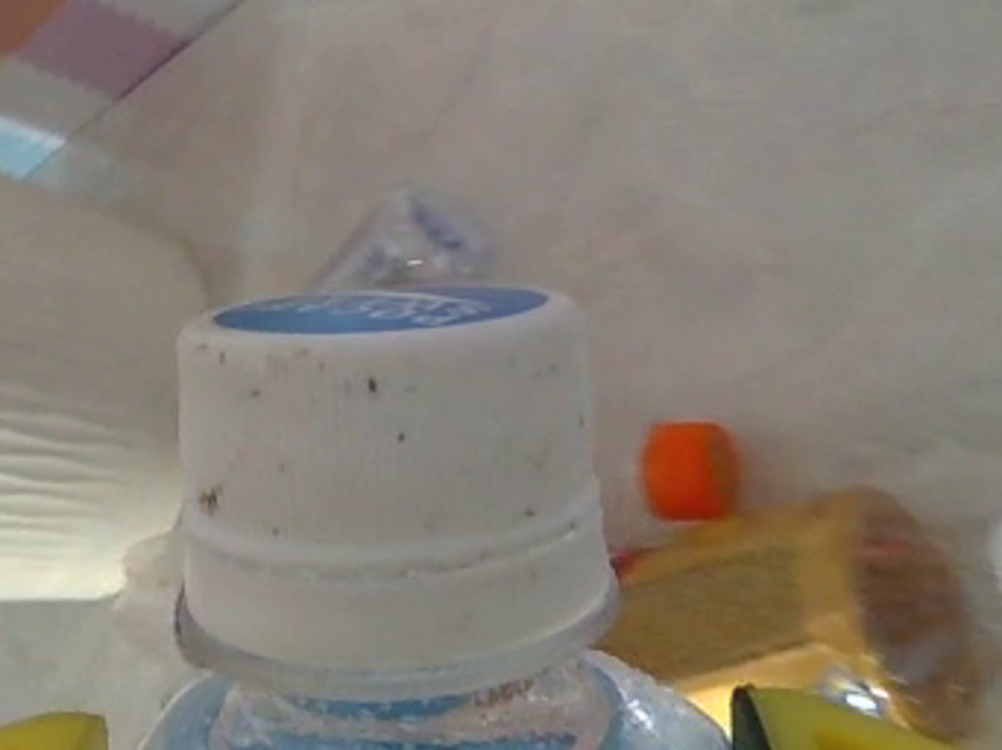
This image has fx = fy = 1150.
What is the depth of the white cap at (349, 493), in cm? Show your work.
Real size ≈ 2.8 cm
Edge pixels: (185, 498), (595, 486)
Size in the image = √((595 - 185)² + (498 - 486)²) = 410 px
Depth = focal length · real size / size in the image = 1150 · 2.8 / 410 = 7.9 cm
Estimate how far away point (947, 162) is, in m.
0.335
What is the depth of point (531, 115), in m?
0.472
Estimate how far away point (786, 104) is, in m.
0.382
